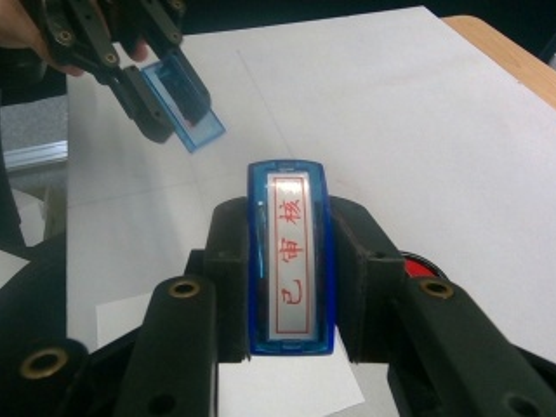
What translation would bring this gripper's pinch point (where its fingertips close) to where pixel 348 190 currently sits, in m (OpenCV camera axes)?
(0.059, -0.022, 0.218)

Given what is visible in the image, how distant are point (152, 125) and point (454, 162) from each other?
284mm

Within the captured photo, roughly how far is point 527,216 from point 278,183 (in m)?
0.311

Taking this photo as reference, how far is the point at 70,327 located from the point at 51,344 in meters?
0.212

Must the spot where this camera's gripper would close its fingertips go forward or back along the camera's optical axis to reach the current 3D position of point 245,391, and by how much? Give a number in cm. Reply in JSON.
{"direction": "forward", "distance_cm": 11.2}

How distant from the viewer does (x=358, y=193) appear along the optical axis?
1.080ft

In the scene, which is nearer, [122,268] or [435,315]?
[435,315]

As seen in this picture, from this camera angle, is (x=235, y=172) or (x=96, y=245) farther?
(x=235, y=172)

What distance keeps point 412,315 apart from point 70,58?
198mm

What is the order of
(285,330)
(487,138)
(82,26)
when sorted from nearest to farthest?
1. (285,330)
2. (82,26)
3. (487,138)

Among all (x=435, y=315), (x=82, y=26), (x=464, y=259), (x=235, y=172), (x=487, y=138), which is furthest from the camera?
(x=487, y=138)

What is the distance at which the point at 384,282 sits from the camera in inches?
2.99

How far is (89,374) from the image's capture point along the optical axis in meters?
0.057

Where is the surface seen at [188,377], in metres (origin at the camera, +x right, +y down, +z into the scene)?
(-0.012, 0.023, 0.050)

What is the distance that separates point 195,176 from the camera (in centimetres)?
32.8

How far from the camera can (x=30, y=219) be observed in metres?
0.979

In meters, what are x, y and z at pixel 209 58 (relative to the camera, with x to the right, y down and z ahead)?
(-0.082, -0.179, 0.444)

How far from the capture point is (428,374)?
60 millimetres

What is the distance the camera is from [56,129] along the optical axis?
4.228 feet

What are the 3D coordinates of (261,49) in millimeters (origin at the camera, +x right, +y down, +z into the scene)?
(-21, -195, 461)

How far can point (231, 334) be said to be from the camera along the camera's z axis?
3.06 inches

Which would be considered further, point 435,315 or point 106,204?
point 106,204

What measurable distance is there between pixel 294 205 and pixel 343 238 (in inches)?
0.58

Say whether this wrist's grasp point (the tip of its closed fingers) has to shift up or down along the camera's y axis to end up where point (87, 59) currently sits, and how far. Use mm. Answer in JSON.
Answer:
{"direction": "up", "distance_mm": 83}

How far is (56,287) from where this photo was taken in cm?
28.2

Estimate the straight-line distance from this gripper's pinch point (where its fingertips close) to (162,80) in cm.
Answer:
14.3
